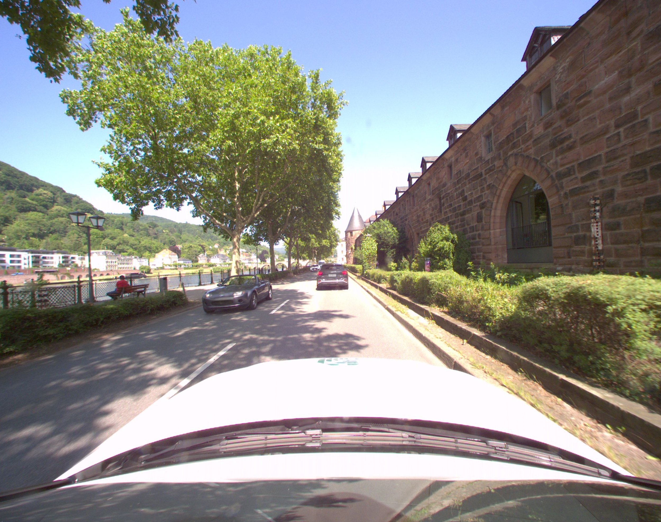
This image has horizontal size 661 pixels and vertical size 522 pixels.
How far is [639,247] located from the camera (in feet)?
23.6

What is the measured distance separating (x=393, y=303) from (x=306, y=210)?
106ft

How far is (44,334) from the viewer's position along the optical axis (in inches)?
215

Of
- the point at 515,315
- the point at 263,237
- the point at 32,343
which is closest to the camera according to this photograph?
the point at 515,315

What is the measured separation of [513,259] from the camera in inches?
519

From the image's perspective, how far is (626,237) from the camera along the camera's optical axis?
7.53 metres

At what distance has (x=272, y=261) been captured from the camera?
35361 millimetres

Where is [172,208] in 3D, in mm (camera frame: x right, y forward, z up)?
(-16377, 26931, 5362)

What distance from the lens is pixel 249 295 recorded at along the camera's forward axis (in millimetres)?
8986

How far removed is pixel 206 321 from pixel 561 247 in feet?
42.0

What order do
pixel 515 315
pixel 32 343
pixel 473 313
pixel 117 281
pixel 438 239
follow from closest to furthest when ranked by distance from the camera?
pixel 515 315, pixel 473 313, pixel 32 343, pixel 117 281, pixel 438 239

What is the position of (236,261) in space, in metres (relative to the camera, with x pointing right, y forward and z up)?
(-7.85, 21.75, -0.07)

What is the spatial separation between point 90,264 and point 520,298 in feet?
46.2

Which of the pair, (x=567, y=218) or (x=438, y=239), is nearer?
(x=567, y=218)

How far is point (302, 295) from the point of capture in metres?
11.9

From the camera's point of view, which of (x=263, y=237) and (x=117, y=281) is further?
(x=263, y=237)

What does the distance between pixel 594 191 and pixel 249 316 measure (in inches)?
467

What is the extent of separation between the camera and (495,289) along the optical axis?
15.2ft

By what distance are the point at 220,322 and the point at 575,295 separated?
23.9 feet

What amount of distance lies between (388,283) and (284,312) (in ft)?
21.5

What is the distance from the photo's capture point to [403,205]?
30.8 meters

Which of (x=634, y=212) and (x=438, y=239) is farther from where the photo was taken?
(x=438, y=239)

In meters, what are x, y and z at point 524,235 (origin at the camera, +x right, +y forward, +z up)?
(10.38, 13.55, 1.36)
